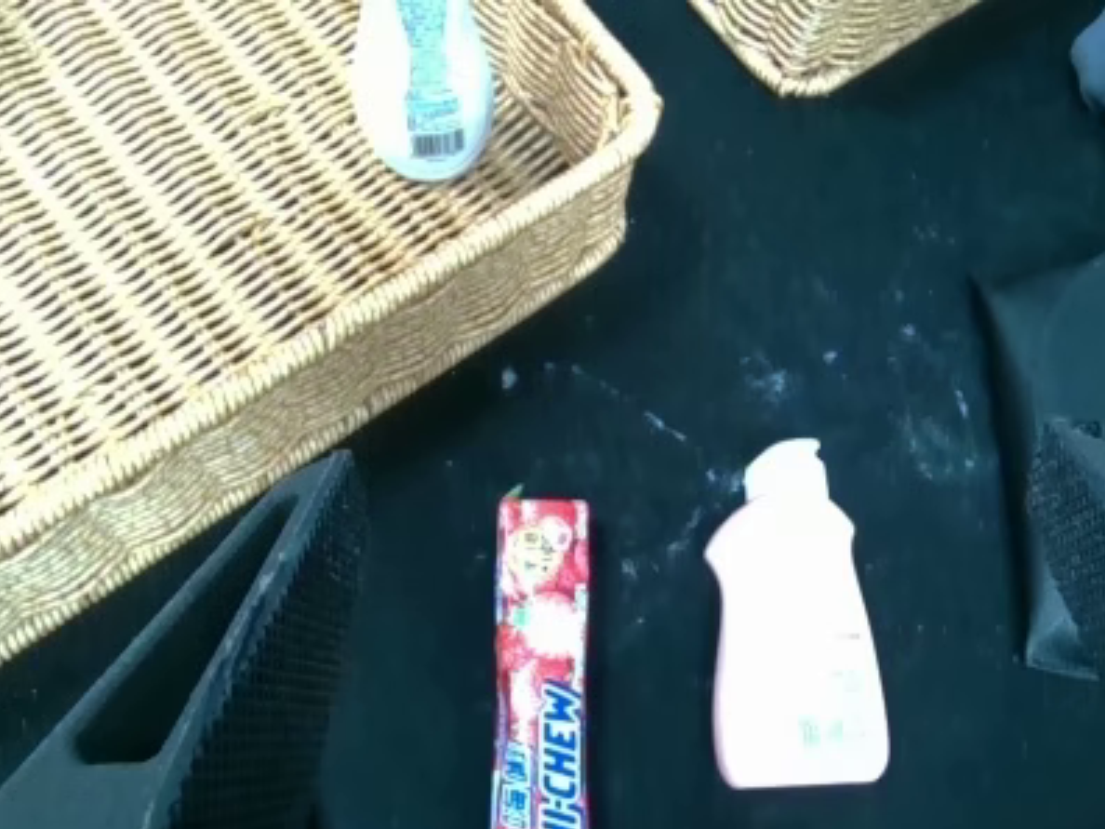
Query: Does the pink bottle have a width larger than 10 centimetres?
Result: No.
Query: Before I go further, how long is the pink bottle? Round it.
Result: 12 centimetres.
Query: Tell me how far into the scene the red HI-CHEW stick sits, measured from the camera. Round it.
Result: 28 centimetres.
